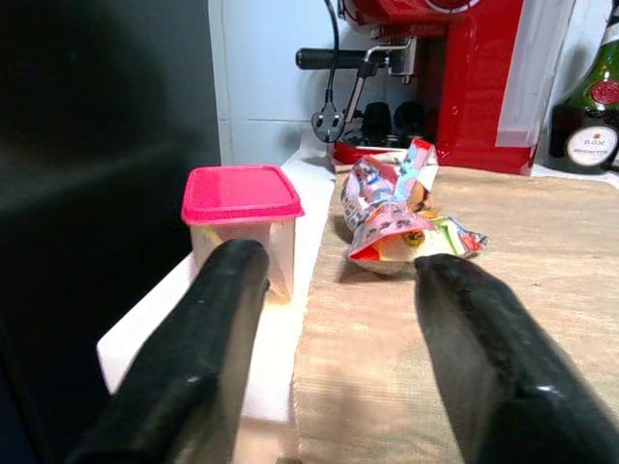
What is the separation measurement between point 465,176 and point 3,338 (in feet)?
1.550

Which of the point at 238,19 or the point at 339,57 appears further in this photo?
the point at 238,19

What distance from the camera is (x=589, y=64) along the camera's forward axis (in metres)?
0.590

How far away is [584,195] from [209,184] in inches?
16.42

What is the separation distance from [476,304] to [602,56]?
2.039ft

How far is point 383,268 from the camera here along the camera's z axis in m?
0.242

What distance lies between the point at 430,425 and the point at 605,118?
21.25 inches

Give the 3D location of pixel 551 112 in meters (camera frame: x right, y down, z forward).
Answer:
(0.360, -0.171, 0.570)

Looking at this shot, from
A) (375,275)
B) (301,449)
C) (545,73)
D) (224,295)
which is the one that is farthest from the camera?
(545,73)

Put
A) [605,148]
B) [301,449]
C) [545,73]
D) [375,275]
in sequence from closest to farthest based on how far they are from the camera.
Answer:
1. [301,449]
2. [375,275]
3. [545,73]
4. [605,148]

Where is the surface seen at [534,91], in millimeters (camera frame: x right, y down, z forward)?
(255, -155, 434)

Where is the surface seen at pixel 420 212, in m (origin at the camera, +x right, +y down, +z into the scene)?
(0.086, -0.012, 0.300)

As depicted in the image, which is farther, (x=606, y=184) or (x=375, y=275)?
(x=606, y=184)

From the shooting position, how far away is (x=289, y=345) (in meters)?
0.195

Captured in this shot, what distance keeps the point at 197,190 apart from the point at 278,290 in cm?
7.3

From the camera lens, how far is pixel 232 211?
19.4cm

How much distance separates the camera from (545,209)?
389 millimetres

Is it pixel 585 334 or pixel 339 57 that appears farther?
pixel 339 57

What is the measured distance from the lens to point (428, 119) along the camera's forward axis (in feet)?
1.678

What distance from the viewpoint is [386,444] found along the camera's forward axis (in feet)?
0.551

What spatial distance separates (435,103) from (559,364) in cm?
46.7

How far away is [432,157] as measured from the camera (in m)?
0.459

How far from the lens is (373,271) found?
9.81 inches
